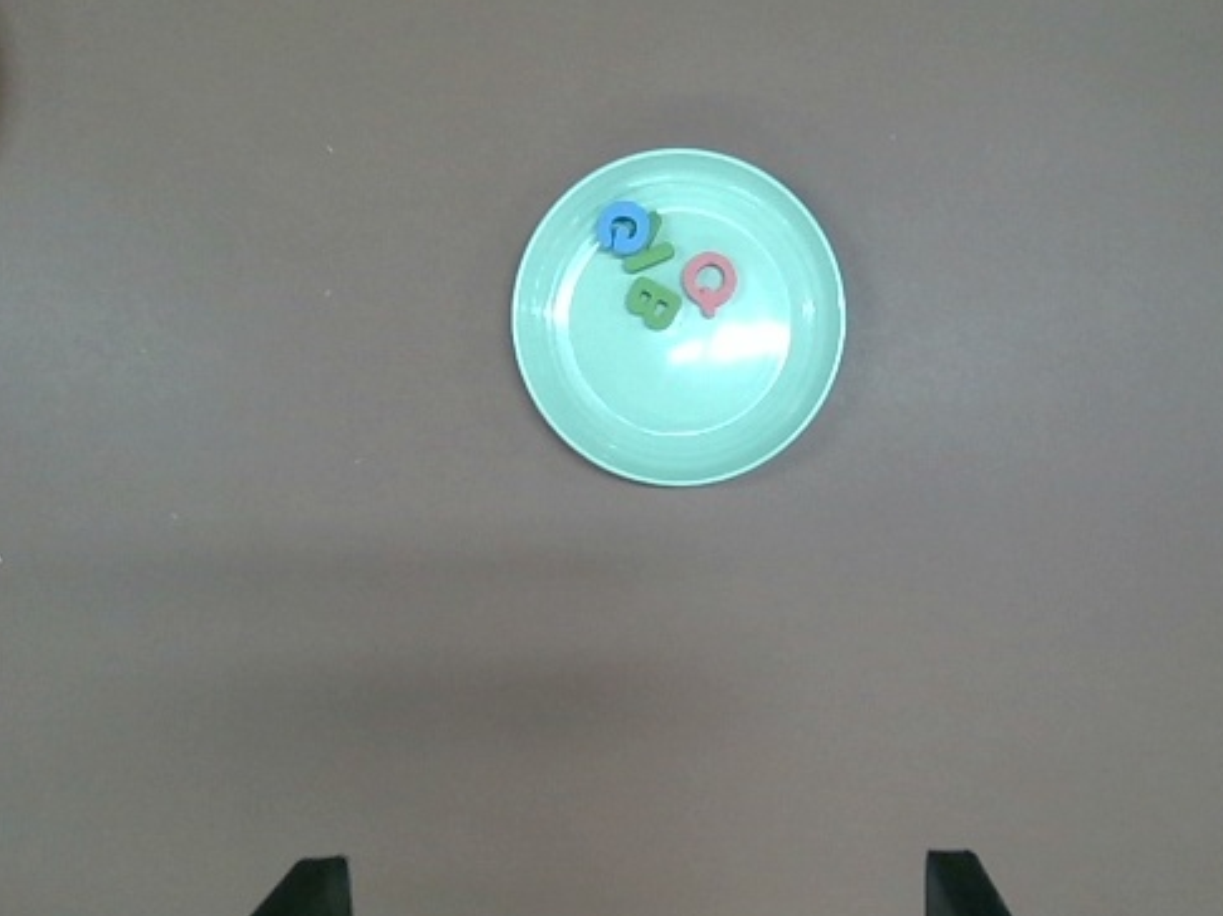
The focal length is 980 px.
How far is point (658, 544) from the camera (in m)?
0.61
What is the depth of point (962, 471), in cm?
60.9
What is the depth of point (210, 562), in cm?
61.5
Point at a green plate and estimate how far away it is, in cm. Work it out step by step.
Position in the image: (748, 398)
Edges: (678, 149), (678, 486)
Apparent span = 486 − 149 = 337 px
Actual span ≈ 20.0 cm
Distance from the camera = focal length × actual span / apparent span = 980 × 20.0 / 337 = 58.2 cm
